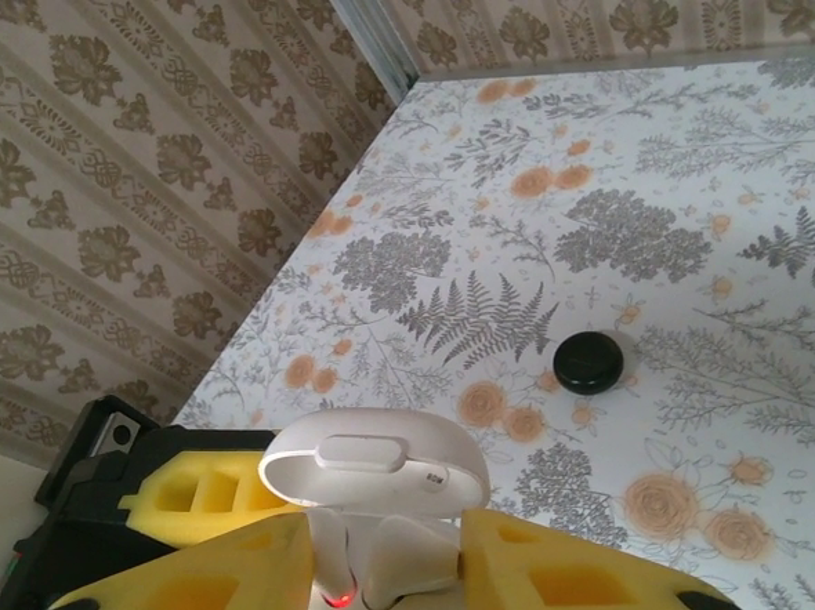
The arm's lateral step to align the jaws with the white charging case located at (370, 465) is two millimetres left.
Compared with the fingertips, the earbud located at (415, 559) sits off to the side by five millimetres right.
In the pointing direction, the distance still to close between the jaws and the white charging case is seven millimetres.
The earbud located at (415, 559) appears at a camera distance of ninety-two millimetres.
